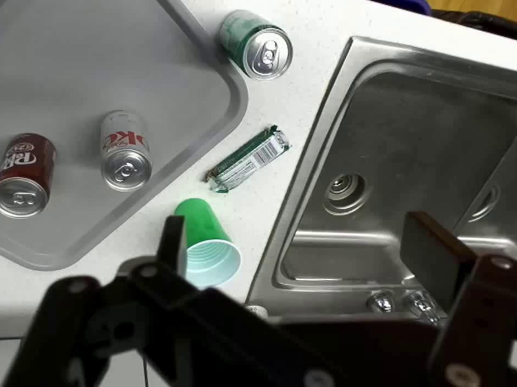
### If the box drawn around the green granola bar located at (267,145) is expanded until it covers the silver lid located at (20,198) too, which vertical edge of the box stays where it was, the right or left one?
right

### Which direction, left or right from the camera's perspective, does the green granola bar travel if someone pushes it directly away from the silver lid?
right

